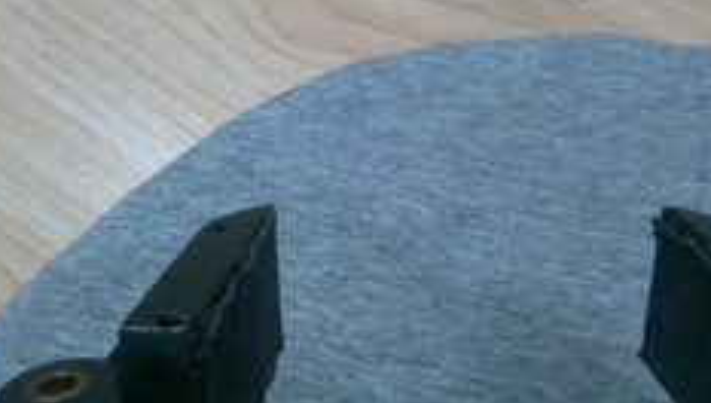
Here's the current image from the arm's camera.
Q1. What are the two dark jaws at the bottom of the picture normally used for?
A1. Gripping and picking up objects.

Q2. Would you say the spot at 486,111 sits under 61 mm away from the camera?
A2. no

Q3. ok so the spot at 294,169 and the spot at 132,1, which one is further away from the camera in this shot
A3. the spot at 132,1

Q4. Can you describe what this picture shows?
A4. Two dark gripper fingers are held over a smooth piece of heathered grey fabric with a curved edge, lying on a light wood-grain surface.

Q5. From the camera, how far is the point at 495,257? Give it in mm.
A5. 133 mm

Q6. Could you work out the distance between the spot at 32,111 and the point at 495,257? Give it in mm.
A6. 117 mm

